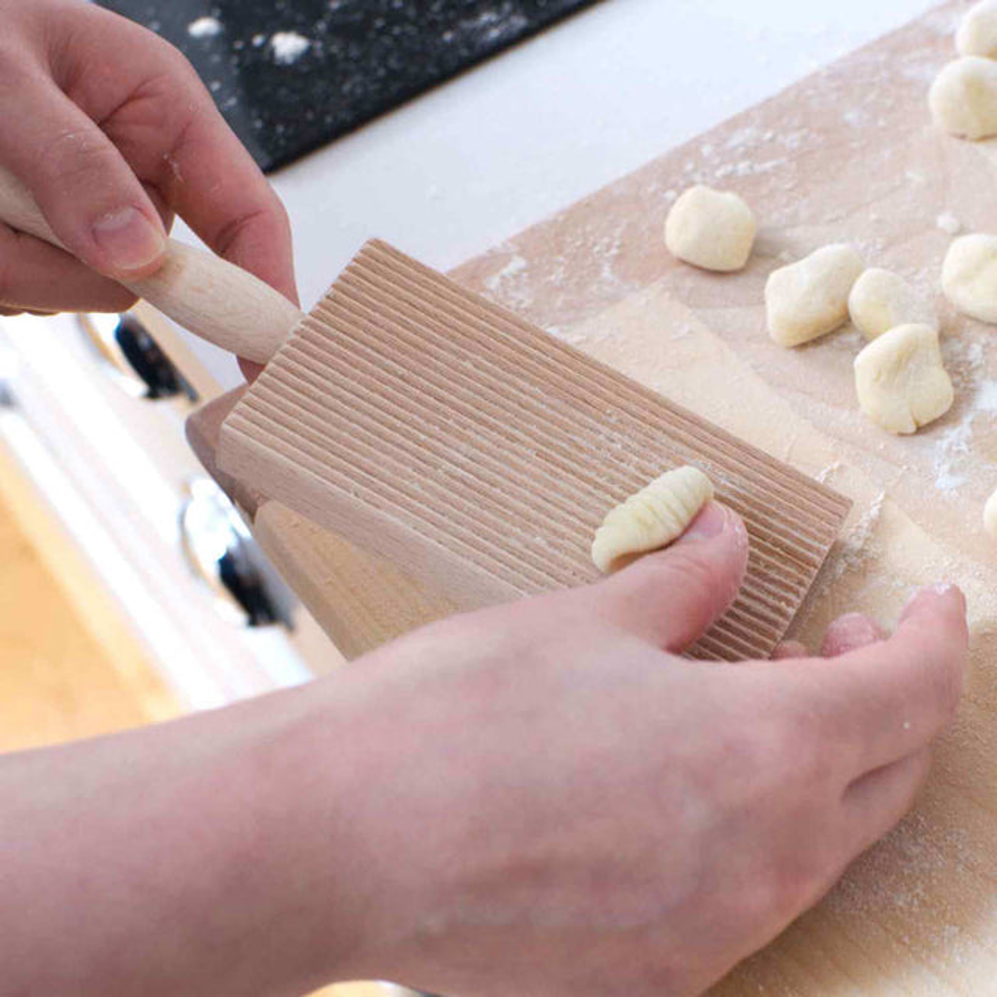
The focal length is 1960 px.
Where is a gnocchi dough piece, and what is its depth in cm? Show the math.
Pixel: (651, 516)
Edges: (592, 560), (706, 477)
Apparent size = √((706 − 592)² + (560 − 477)²) = 141 px
True size ≈ 2.9 cm
Distance from the camera = focal length × true size ÷ apparent size = 1960 × 2.9 ÷ 141 = 40.3 cm
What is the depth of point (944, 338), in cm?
48.7
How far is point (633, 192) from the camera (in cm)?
52.7
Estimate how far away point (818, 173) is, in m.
0.525
